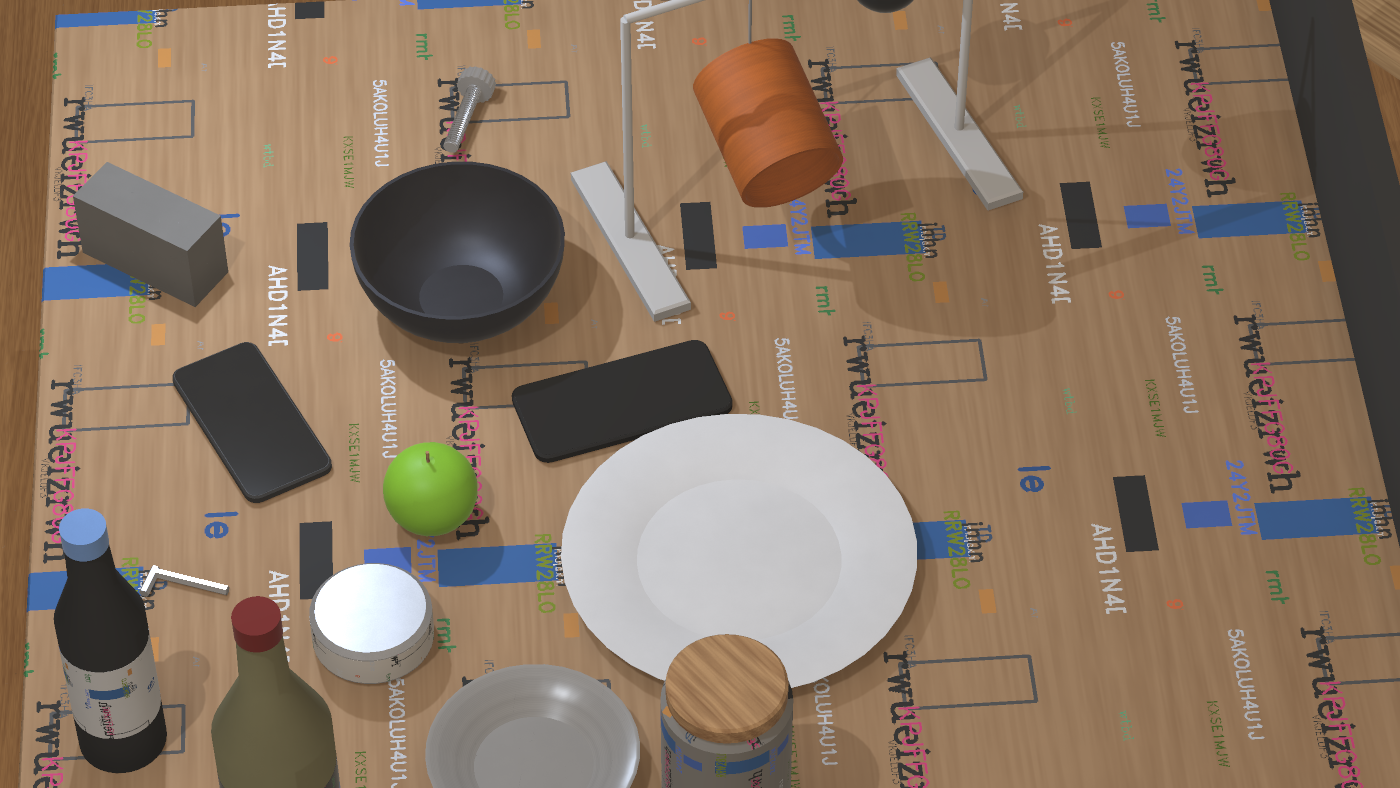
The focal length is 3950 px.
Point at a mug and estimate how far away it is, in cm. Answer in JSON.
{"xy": [767, 123], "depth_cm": 286.4}
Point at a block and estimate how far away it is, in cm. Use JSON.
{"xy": [151, 234], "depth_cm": 291.9}
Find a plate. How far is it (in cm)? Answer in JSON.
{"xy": [740, 545], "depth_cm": 280.2}
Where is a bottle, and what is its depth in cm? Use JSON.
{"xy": [271, 713], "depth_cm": 243.3}
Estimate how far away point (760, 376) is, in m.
2.91
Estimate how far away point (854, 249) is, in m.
2.99
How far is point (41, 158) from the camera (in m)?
4.00
